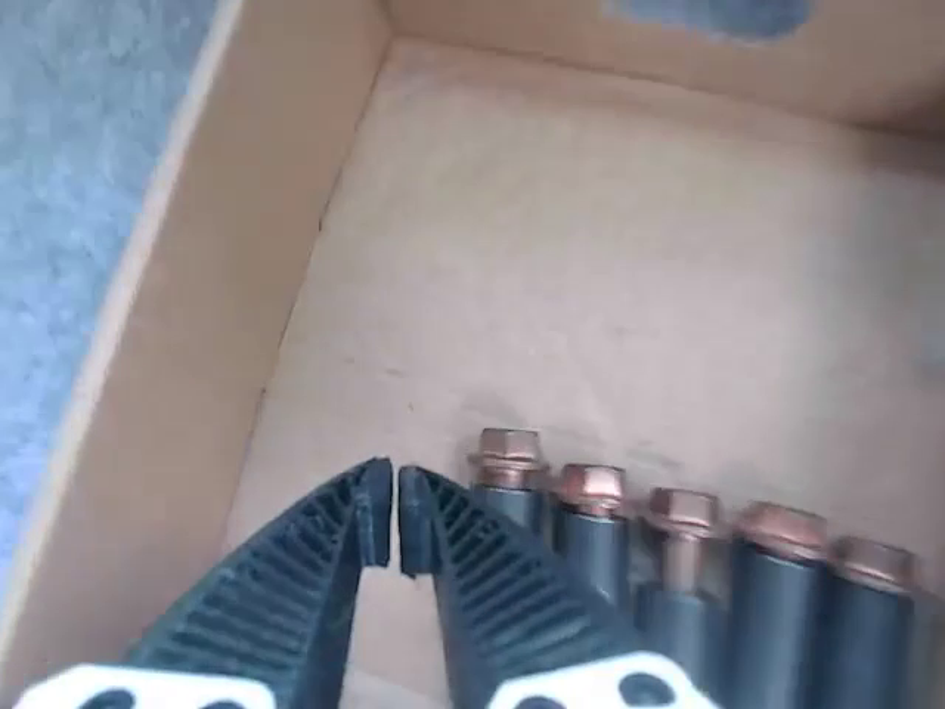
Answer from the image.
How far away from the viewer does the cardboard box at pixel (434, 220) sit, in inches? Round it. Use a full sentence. Along the camera's viewing axis, the cardboard box at pixel (434, 220) is 8 inches out.
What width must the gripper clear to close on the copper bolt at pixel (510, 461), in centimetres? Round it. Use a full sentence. Side to side, the width of the copper bolt at pixel (510, 461) is about 2 centimetres.
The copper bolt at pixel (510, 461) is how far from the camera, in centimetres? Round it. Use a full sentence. In camera coordinates, the copper bolt at pixel (510, 461) has a depth of 18 centimetres.
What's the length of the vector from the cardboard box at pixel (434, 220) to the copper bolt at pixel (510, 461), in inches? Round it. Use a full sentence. The real-world distance between the cardboard box at pixel (434, 220) and the copper bolt at pixel (510, 461) is approximately 3 inches.
